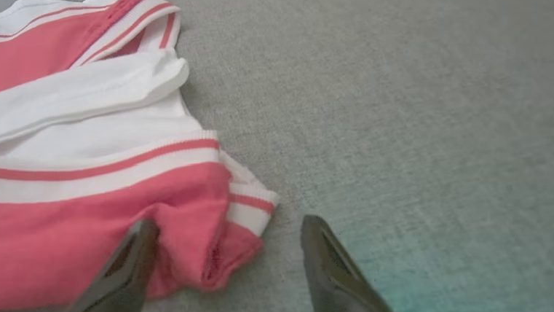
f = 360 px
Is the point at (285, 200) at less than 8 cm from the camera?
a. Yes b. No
b.
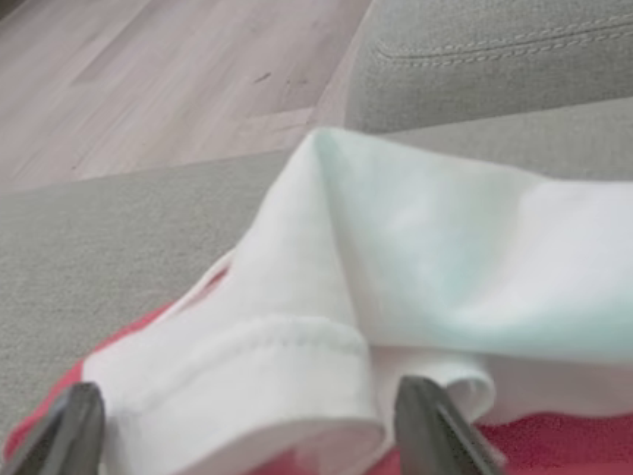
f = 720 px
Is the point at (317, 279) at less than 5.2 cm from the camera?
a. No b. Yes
a.
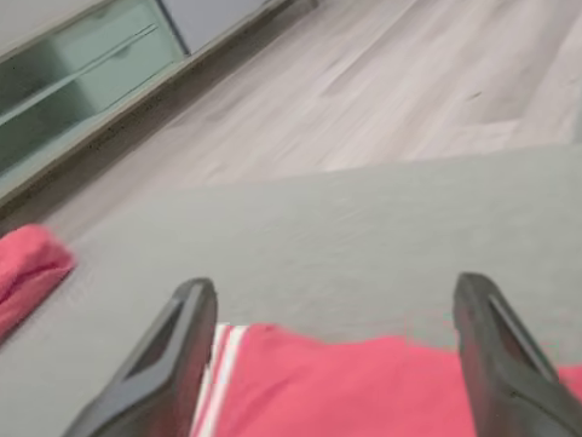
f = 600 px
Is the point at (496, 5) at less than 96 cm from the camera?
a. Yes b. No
b.
